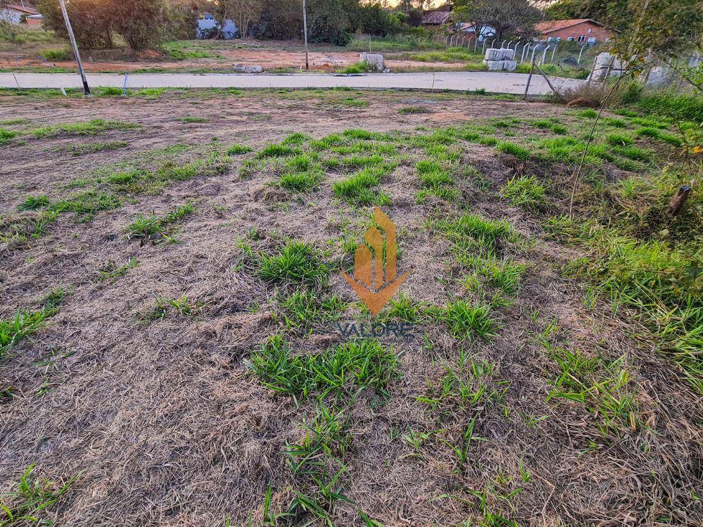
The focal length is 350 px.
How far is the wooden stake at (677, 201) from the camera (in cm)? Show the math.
Edge pixels: (688, 185), (668, 216)
Physical size ≈ 30.6 cm
Apparent size = √((688 − 668)² + (216 − 185)²) = 37 px
Depth = focal length × physical size / apparent size = 350 × 30.6 / 37 = 289.5 cm
